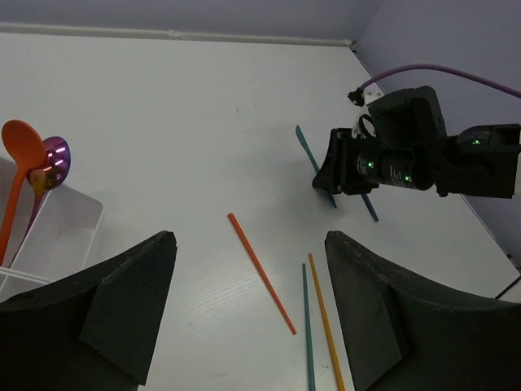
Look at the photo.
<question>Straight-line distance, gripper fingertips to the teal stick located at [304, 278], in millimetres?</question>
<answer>That's about 334 millimetres.</answer>
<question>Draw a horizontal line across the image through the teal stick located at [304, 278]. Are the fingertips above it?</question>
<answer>Yes.</answer>
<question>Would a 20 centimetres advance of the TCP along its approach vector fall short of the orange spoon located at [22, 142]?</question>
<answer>no</answer>
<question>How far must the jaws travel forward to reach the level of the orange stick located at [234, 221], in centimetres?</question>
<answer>Estimated 18.5 centimetres.</answer>
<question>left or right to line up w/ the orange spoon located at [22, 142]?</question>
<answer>Left!</answer>
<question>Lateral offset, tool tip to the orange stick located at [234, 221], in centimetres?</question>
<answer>3.5 centimetres to the left or so.</answer>
